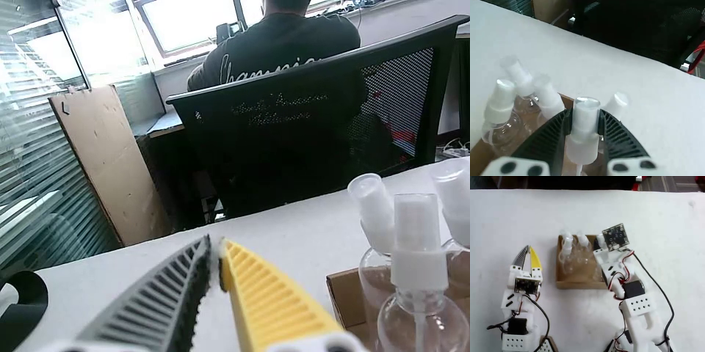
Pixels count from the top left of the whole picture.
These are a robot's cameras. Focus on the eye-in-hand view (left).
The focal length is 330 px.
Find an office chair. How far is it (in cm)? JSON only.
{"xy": [308, 118], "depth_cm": 56.3}
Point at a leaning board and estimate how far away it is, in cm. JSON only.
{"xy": [104, 162], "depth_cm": 109.8}
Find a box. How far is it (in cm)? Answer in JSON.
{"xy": [352, 292], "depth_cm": 25.8}
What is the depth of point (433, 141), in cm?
63.8
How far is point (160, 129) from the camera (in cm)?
155.2
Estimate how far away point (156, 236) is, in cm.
132.2
